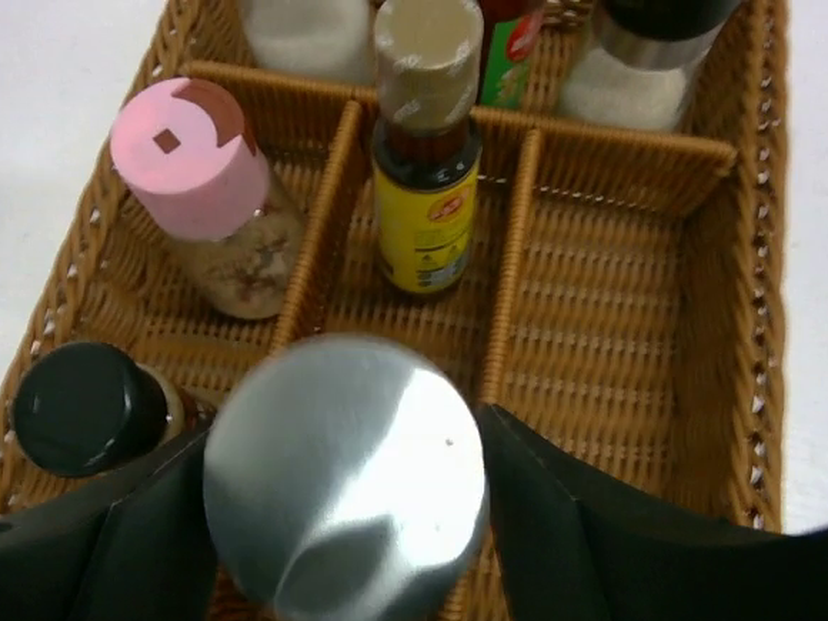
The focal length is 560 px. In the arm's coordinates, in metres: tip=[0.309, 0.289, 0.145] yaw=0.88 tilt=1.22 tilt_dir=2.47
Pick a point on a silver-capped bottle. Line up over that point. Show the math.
Silver-capped bottle: pixel (343, 486)
Where the gripper would land: (359, 420)
Offset right in the picture ≈ 0.001 m
Offset up in the picture ≈ -0.022 m
Picture right, in the arm's axes = (cos(yaw), sin(yaw)) = (cos(0.88), sin(0.88)) = (0.637, 0.771)
Picture up, in the arm's axes = (-sin(yaw), cos(yaw)) = (-0.771, 0.637)
Move = offset right × picture right + offset up × picture up = 0.001 × (0.637, 0.771) + (-0.022) × (-0.771, 0.637) = (0.018, -0.013) m
Goal = tip + move = (0.309, 0.289) + (0.018, -0.013) = (0.327, 0.276) m
Distance to move = √(0.018² + (-0.013)²) = 0.022 m
Lined up before moving (within 0.02 m)? 0.022 ≥ 0.02, so no
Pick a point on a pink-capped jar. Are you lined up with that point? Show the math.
Pink-capped jar: pixel (197, 193)
Where the gripper would land: (359, 420)
Offset right in the picture ≈ -0.054 m
Offset up in the picture ≈ 0.078 m
Picture right, in the arm's axes = (cos(yaw), sin(yaw)) = (cos(0.88), sin(0.88)) = (0.637, 0.771)
Picture up, in the arm's axes = (-sin(yaw), cos(yaw)) = (-0.771, 0.637)
Move = offset right × picture right + offset up × picture up = -0.054 × (0.637, 0.771) + 0.078 × (-0.771, 0.637) = (-0.095, 0.008) m
Goal = tip + move = (0.309, 0.289) + (-0.095, 0.008) = (0.214, 0.297) m
Distance to move = √((-0.095)² + 0.008²) = 0.095 m
Lined up (within 0.02 m)? 0.095 ≥ 0.02, so no
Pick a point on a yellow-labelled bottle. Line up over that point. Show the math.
Yellow-labelled bottle: pixel (421, 214)
Where the gripper would land: (359, 420)
Offset right in the picture ≈ 0.020 m
Offset up in the picture ≈ 0.080 m
Picture right, in the arm's axes = (cos(yaw), sin(yaw)) = (cos(0.88), sin(0.88)) = (0.637, 0.771)
Picture up, in the arm's axes = (-sin(yaw), cos(yaw)) = (-0.771, 0.637)
Move = offset right × picture right + offset up × picture up = 0.020 × (0.637, 0.771) + 0.080 × (-0.771, 0.637) = (-0.049, 0.066) m
Goal = tip + move = (0.309, 0.289) + (-0.049, 0.066) = (0.260, 0.355) m
Distance to move = √((-0.049)² + 0.066²) = 0.082 m
Lined up before moving (within 0.02 m)? 0.082 ≥ 0.02, so no
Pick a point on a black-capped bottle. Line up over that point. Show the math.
Black-capped bottle: pixel (86, 407)
Where the gripper would land: (359, 420)
Offset right in the picture ≈ -0.079 m
Offset up in the picture ≈ 0.006 m
Picture right, in the arm's axes = (cos(yaw), sin(yaw)) = (cos(0.88), sin(0.88)) = (0.637, 0.771)
Picture up, in the arm's axes = (-sin(yaw), cos(yaw)) = (-0.771, 0.637)
Move = offset right × picture right + offset up × picture up = -0.079 × (0.637, 0.771) + 0.006 × (-0.771, 0.637) = (-0.055, -0.057) m
Goal = tip + move = (0.309, 0.289) + (-0.055, -0.057) = (0.254, 0.232) m
Distance to move = √((-0.055)² + (-0.057)²) = 0.079 m
Lined up before moving (within 0.02 m)? 0.079 ≥ 0.02, so no
